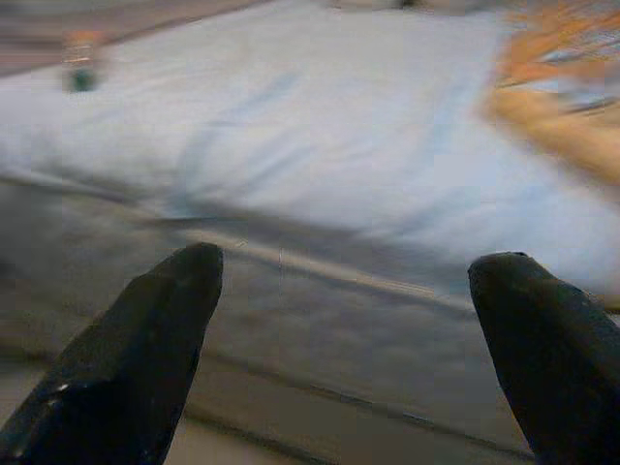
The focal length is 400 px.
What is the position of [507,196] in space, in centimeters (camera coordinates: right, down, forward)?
(18.0, -3.3, 36.6)

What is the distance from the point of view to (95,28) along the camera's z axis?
0.862m

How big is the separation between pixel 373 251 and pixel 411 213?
5.0 cm

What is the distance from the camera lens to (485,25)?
854 millimetres

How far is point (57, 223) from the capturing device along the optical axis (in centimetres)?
46.5

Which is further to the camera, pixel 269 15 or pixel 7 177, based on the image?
pixel 269 15

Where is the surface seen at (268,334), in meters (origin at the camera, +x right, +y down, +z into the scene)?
(-0.051, 0.117, 0.448)

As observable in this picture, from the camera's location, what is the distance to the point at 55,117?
1.660ft

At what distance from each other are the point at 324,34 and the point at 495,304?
865 millimetres

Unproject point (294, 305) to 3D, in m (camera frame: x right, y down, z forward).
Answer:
(-0.019, 0.077, 0.414)

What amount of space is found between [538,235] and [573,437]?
0.320 meters

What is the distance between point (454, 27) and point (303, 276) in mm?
746

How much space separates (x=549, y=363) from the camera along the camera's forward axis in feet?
0.224

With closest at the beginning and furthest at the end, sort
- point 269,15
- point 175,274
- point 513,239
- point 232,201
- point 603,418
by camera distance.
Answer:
point 603,418 < point 175,274 < point 513,239 < point 232,201 < point 269,15

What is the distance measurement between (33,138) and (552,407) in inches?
22.90

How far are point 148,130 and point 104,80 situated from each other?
21.8cm

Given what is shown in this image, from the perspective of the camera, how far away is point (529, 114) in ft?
1.428

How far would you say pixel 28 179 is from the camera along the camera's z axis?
45.9 cm

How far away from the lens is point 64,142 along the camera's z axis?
0.469m

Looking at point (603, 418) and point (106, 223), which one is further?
point (106, 223)

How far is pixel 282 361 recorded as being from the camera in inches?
18.39

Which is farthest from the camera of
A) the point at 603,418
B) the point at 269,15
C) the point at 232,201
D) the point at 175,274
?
the point at 269,15

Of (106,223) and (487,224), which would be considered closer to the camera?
(487,224)
